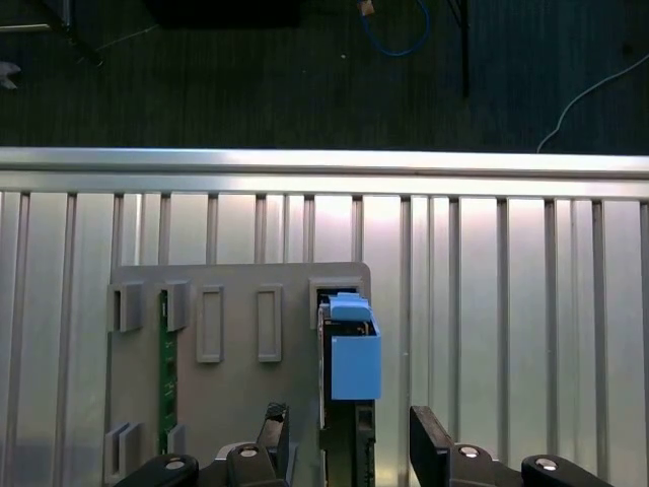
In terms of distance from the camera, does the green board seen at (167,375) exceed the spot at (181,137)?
No
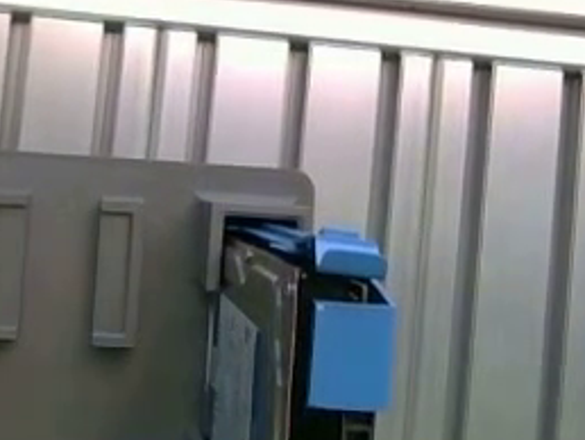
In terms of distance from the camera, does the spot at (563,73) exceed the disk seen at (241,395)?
Yes
